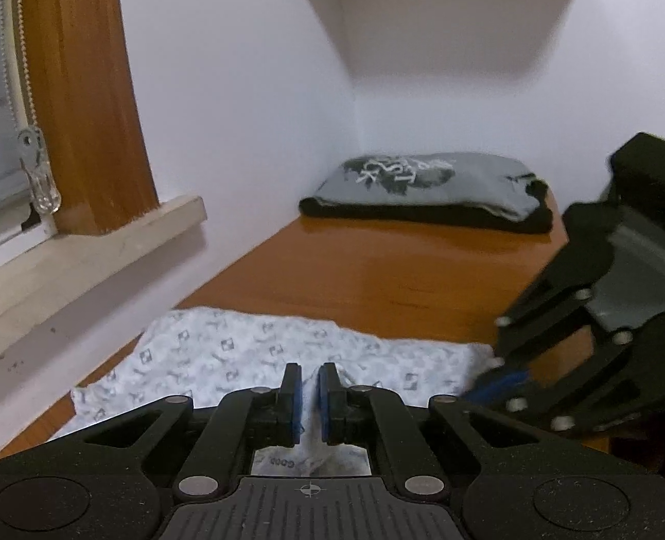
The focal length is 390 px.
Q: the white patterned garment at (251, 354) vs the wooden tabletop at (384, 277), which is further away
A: The wooden tabletop
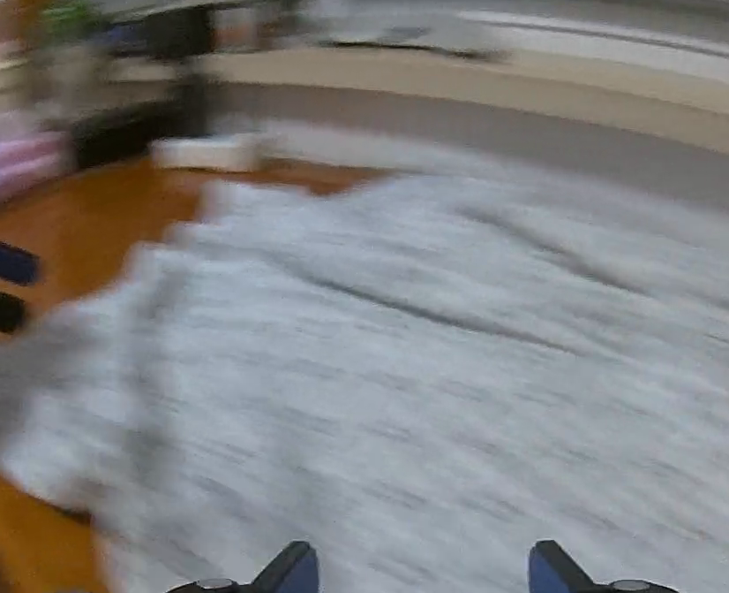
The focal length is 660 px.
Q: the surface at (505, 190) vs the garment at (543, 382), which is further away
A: The surface at (505, 190)
